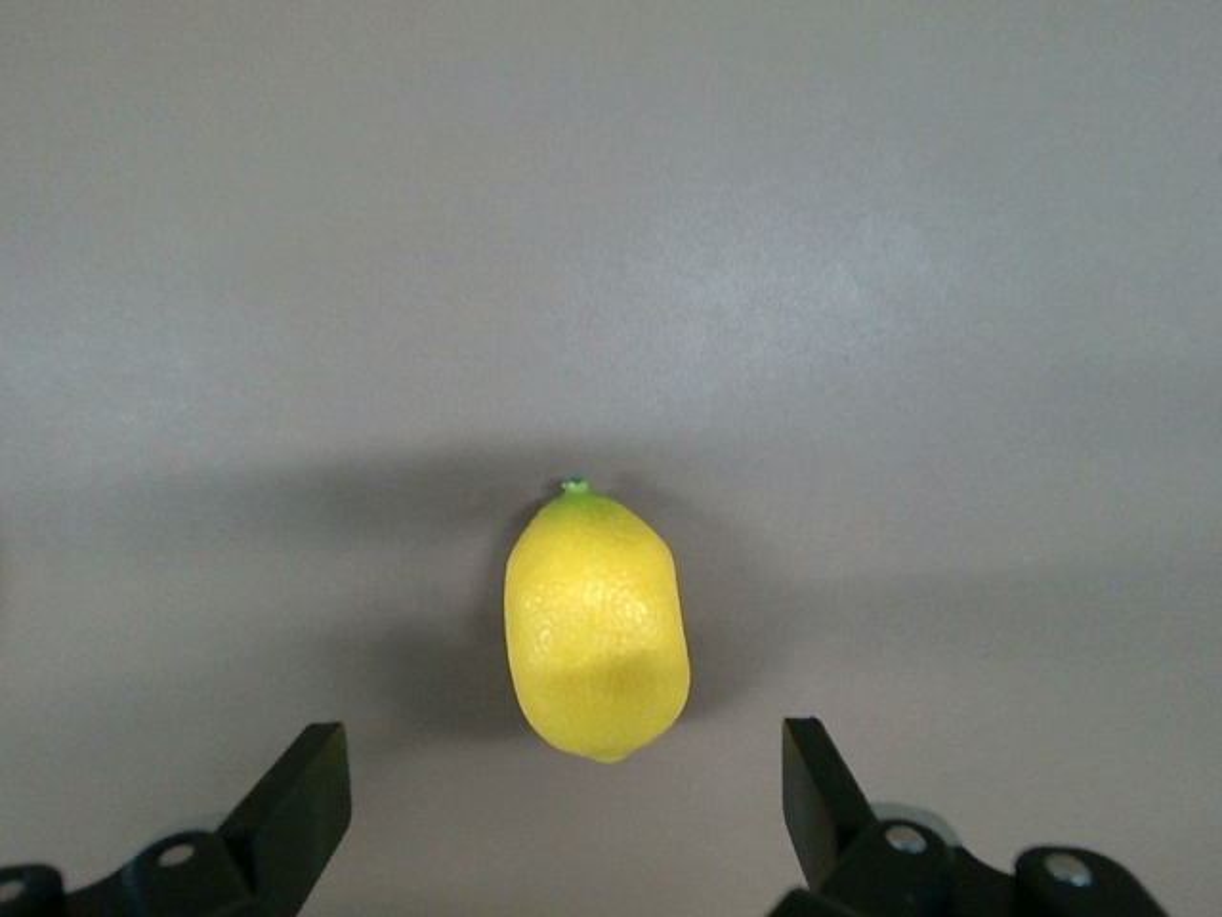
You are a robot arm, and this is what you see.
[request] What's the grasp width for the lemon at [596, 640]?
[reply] 5.3 cm.
